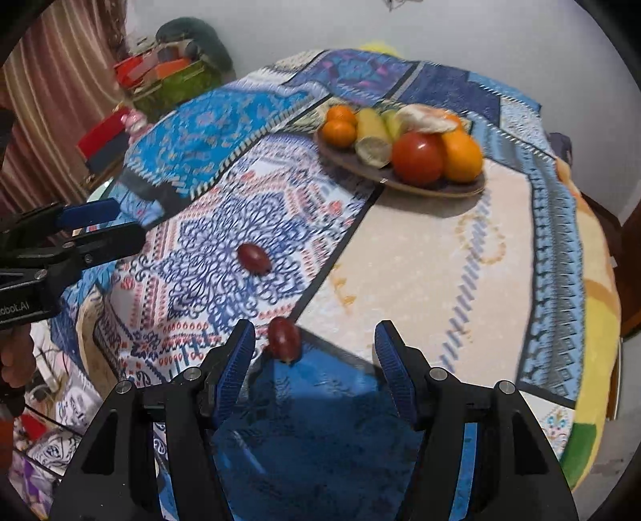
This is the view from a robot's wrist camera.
How far is the point at <226, 182> away from the point at <310, 188> in cm? Tell me briefly. -> ~9.7 cm
Would you say the big orange at <461, 154> or the point at <124, 186> is farther from the camera? Answer in a sentence. -> The point at <124, 186> is more distant.
Seen from the camera, which is farther off, the point at <195, 271> or the point at <226, 182>? Answer in a sentence. -> The point at <226, 182> is more distant.
Estimate the distance between the camera and the point at <239, 366>. In cm, please. Tell me briefly. -> Roughly 9.1 cm.
Estimate depth: the point at <144, 385>. In cm, please. Answer in a sentence. -> That's 12.1 cm.
How far off is the point at <310, 188> from whoever took this picture in cm? Tell me briefly. -> Roughly 22.8 cm.
